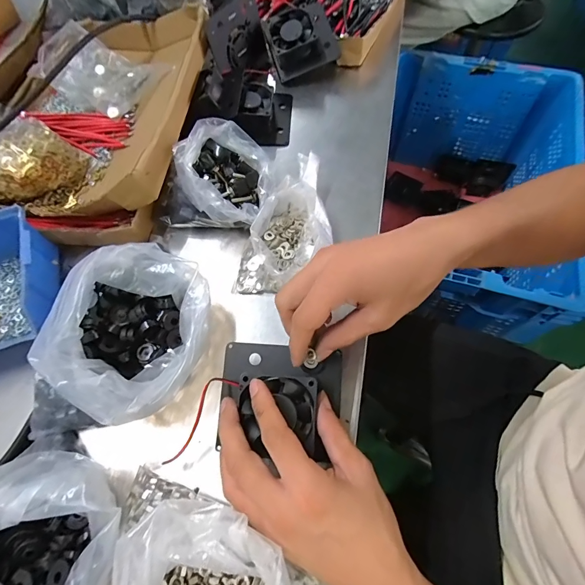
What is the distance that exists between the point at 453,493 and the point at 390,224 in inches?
27.35

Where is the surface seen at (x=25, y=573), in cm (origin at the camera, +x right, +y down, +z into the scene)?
(-18.5, 19.5, 24.1)

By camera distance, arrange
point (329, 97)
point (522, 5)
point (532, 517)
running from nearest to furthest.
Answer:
point (532, 517) < point (329, 97) < point (522, 5)

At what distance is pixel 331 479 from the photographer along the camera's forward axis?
0.736 feet

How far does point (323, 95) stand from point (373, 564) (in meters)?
0.523

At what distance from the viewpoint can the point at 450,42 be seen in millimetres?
1145

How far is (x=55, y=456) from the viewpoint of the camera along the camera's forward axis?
0.843ft

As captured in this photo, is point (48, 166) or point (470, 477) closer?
point (48, 166)

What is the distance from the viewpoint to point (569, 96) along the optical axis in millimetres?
710

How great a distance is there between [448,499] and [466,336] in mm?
232

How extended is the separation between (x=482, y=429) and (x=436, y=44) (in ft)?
4.018

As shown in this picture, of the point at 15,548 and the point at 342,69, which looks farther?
the point at 342,69

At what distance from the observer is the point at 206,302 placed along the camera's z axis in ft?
0.994

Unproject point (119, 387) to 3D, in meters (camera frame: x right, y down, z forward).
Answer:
(-0.133, 0.073, 0.267)

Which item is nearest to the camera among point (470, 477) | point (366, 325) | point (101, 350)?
point (366, 325)

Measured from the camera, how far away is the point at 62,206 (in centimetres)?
40.8

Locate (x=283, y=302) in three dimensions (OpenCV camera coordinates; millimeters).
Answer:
(-7, 7, 267)

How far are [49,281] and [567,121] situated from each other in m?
0.956

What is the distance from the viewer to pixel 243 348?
29.9cm

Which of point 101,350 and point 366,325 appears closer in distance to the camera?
point 366,325

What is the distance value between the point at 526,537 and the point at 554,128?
79.4cm

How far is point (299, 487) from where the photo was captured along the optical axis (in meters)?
0.214

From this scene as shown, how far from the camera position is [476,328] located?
68.2 centimetres
